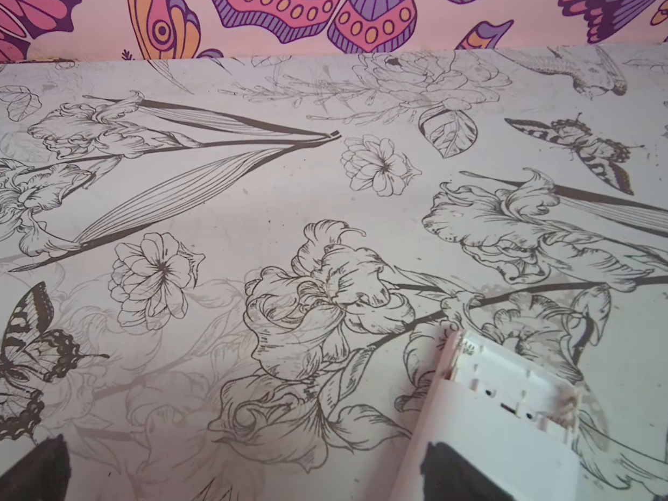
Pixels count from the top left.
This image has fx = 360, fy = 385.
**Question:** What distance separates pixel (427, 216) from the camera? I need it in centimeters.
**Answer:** Around 26 cm.

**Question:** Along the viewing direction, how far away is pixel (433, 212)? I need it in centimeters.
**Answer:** Around 26 cm.

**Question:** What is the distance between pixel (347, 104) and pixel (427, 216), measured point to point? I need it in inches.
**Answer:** Around 5 in.

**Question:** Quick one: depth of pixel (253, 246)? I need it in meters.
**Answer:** Around 0.22 m.

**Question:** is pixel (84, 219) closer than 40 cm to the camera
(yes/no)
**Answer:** Yes.

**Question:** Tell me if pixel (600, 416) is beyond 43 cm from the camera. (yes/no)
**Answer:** No.

